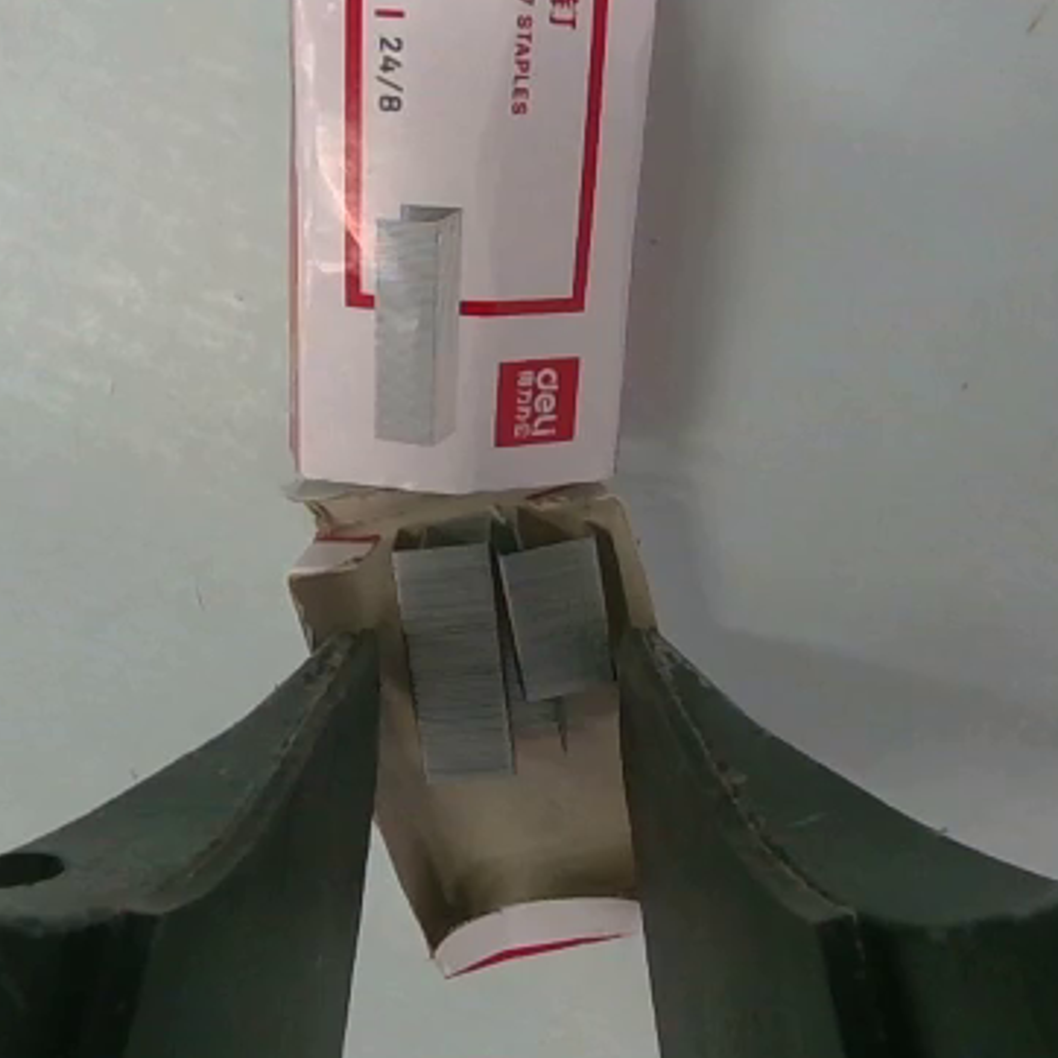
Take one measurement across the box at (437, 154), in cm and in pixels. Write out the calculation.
True size ≈ 3.7 cm
Endpoints: (293, 154), (638, 154)
Size in pixels = 638 - 293 = 345 px
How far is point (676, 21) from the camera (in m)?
0.13
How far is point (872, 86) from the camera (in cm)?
13.1
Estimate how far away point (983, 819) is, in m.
0.17
